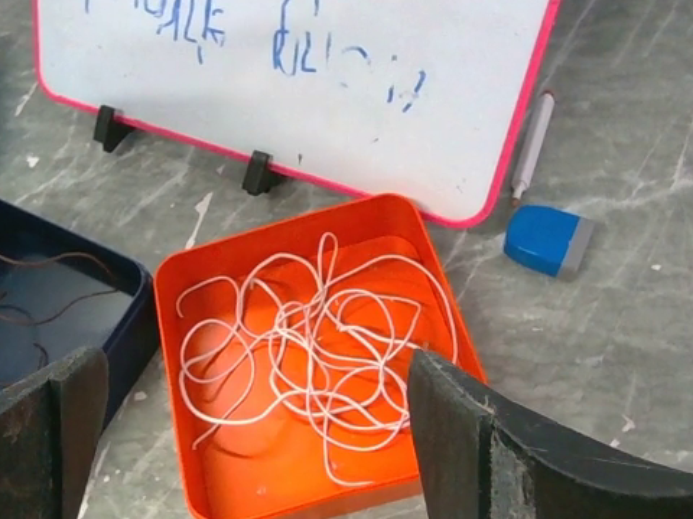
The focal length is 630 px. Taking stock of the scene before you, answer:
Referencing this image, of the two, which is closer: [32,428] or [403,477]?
[32,428]

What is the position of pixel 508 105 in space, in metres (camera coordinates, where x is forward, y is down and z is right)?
(0.396, -0.093, 0.097)

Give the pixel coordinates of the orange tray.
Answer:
(292, 502)

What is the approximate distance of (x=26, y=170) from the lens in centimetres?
54.0

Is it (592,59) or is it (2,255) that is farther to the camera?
(592,59)

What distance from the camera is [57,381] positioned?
11.2 cm

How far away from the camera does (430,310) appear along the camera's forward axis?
1.450 feet

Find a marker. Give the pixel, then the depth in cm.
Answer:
(532, 147), 49.6 cm

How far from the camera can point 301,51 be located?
0.438 metres

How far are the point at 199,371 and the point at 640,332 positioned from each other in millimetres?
296

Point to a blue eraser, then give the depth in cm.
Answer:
(545, 240), 44.3 cm

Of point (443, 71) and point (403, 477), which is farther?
point (443, 71)

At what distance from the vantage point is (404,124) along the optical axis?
42.6cm

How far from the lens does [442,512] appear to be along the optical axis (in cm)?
11.8

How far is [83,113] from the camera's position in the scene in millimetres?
568

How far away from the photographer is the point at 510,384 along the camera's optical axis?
418 millimetres

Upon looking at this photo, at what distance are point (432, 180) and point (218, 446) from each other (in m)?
0.228

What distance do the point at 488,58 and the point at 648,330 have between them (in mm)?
205

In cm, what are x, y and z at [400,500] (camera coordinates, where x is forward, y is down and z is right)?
(38.5, 14.9, 3.3)

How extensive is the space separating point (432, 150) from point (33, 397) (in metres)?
0.352
